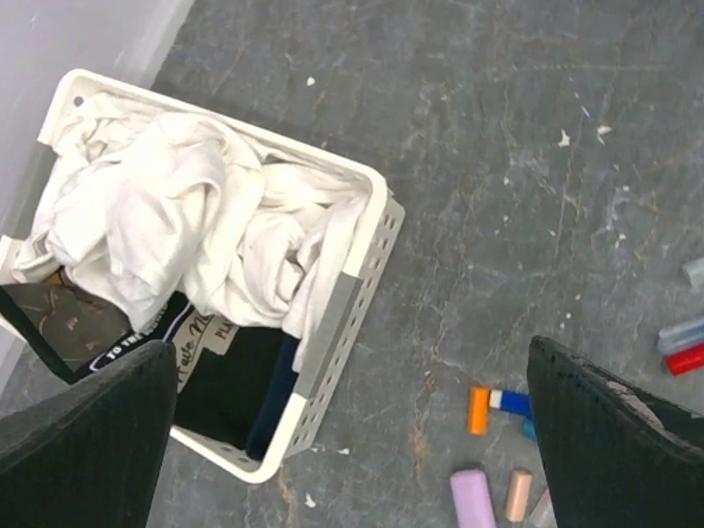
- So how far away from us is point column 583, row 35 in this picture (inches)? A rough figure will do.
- 16 inches
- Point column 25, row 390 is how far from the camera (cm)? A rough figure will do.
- 56 centimeters
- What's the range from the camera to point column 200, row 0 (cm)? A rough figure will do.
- 54 centimeters
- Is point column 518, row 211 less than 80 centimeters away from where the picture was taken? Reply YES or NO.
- YES
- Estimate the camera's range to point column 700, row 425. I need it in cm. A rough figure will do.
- 9 centimeters
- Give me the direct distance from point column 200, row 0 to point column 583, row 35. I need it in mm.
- 328 millimeters
